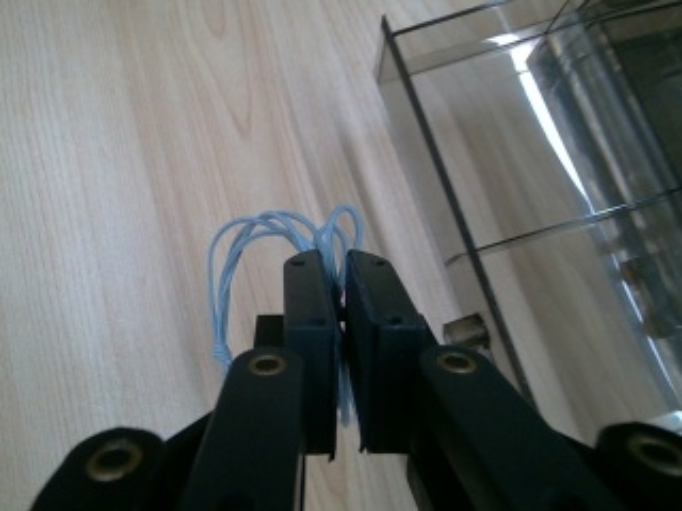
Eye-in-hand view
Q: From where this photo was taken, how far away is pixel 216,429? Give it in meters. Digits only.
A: 0.056
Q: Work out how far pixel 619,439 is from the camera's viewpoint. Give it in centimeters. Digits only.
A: 6.0
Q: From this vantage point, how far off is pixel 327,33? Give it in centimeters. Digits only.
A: 20.5
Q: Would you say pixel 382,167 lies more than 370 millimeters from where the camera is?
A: no
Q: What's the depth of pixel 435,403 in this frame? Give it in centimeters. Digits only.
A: 6.4
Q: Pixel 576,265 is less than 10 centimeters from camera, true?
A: no
